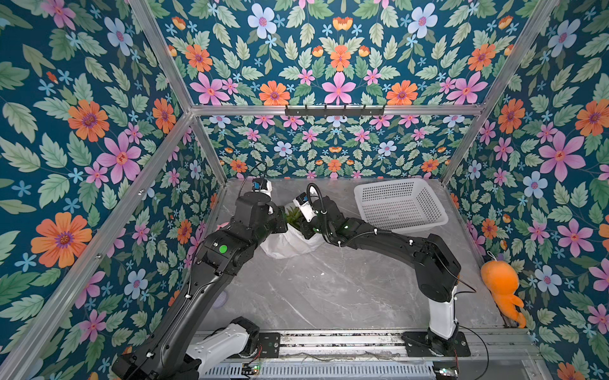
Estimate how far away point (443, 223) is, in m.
0.940
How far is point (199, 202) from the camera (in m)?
1.062
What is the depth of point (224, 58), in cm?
81.1
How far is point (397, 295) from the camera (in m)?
0.861
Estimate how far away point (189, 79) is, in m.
0.864
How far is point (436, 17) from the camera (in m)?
0.720
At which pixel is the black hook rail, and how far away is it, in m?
(364, 111), 0.931 m
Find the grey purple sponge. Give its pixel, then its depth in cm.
(221, 300), 81.6 cm
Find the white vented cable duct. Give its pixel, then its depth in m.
(396, 370), 0.712 m
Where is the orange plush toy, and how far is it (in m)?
(500, 278), 0.822 m
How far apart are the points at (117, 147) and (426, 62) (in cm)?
101.2
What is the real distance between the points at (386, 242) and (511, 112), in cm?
72.5
